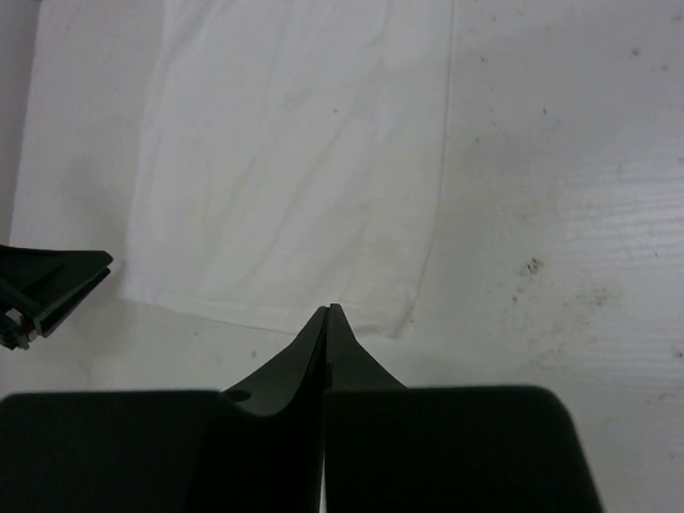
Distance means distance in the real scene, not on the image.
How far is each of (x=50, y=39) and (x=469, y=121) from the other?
2.234ft

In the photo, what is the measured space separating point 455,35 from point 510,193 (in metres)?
0.104

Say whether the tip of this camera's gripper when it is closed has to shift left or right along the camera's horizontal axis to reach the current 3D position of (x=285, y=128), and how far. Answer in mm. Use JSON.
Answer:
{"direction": "left", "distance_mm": 39}

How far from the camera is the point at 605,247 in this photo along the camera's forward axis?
7.53 inches

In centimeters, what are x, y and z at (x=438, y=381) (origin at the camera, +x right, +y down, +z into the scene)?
(5.2, 6.6, 22.8)

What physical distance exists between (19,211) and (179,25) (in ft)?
1.318

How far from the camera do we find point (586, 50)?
0.672 feet

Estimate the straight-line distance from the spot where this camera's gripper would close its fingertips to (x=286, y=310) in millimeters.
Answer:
150

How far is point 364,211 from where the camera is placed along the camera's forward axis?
0.878ft

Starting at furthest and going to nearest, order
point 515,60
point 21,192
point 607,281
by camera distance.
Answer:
point 21,192, point 515,60, point 607,281

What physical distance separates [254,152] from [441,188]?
162 mm

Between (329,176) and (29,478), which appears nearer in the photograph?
(29,478)

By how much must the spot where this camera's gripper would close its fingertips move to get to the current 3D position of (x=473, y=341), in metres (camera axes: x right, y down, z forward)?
(0.073, 0.023, 0.071)

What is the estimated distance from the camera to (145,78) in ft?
1.457

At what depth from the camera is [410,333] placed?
241 millimetres

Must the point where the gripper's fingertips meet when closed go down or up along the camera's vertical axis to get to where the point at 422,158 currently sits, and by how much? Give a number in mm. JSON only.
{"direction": "up", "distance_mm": 79}

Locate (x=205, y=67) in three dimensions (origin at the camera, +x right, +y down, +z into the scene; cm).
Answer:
(-12.7, -17.7, 38.4)

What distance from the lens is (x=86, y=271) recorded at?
1.195 ft

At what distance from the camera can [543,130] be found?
8.34 inches

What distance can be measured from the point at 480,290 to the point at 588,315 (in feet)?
0.167

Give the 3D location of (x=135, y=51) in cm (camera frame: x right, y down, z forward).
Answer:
(-23.3, -23.3, 46.5)

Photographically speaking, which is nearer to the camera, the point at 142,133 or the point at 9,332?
the point at 9,332

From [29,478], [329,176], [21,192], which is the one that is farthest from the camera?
[21,192]

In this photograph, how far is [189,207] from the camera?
0.372m

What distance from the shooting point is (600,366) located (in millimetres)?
187

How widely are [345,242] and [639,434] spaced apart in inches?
7.06
